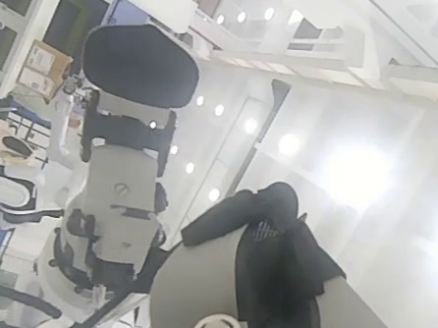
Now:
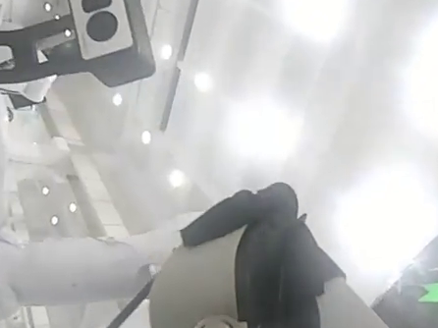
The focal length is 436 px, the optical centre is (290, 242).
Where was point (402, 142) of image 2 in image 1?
[423, 313]
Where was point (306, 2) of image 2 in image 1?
[347, 176]
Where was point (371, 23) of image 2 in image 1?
[403, 202]
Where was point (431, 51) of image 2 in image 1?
out of view
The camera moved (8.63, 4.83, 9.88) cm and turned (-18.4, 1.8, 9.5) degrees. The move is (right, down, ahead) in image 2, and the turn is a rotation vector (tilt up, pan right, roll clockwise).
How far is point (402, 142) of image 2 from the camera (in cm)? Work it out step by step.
Match in image 1: (423, 313)
Lens distortion: small
Corrected for the turn = (423, 313) rotated by (18.4, -1.8, -9.5) degrees = (407, 150)
Disparity in y = 150 - 142 = 8 px, too small to triangulate
Depth: about 437.2 cm
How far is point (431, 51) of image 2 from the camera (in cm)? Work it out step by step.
Match in image 1: out of view, so can't triangulate
Depth: about 417.2 cm
